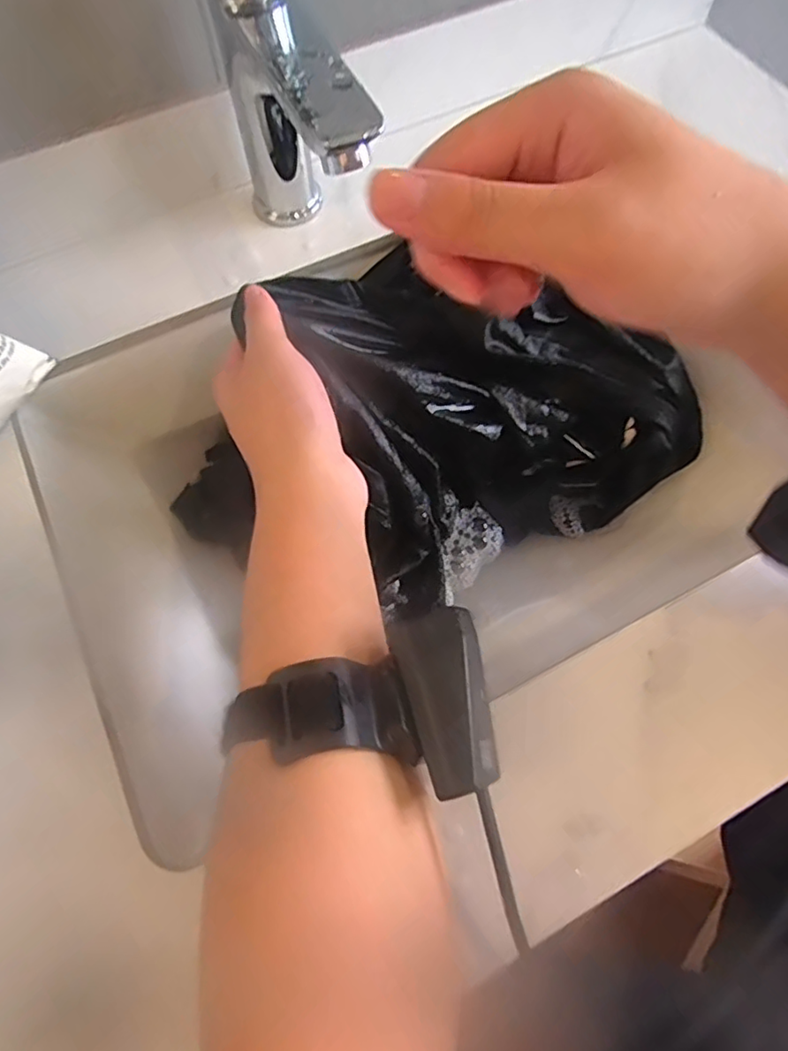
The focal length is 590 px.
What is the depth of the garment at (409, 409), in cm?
38.8
